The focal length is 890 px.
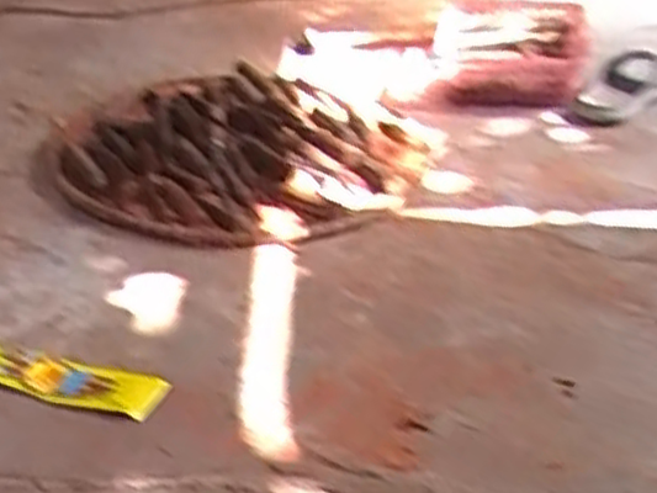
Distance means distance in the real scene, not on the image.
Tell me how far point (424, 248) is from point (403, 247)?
0.031 m

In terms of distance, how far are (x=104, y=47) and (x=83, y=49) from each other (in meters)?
0.038

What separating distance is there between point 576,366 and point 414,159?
0.460m

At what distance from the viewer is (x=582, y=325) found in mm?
955

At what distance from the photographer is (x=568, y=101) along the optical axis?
1.431 m

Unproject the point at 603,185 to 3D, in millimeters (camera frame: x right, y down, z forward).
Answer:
(378, -84, 1245)

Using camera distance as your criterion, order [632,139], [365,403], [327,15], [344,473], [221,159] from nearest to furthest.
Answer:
[344,473] → [365,403] → [221,159] → [632,139] → [327,15]

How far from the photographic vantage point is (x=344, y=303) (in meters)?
0.925

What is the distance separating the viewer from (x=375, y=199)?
1096mm

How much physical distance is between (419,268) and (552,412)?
25.8cm

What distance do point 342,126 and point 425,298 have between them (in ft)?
1.189

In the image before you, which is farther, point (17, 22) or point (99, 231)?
point (17, 22)

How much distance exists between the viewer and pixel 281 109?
127.5cm

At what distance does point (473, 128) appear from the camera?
1348 mm

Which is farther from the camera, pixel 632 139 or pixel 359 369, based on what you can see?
pixel 632 139

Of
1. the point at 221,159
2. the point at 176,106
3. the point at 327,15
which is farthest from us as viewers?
the point at 327,15

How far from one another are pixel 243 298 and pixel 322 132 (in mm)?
393

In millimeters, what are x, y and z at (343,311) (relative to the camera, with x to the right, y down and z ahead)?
(15, 66, 910)

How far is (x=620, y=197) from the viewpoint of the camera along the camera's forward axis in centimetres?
123.7

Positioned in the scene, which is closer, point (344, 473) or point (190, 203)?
point (344, 473)

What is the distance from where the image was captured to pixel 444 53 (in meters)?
1.449

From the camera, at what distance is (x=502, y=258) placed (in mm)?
1077

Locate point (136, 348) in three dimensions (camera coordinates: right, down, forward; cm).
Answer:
(-18.3, 9.7, 84.4)
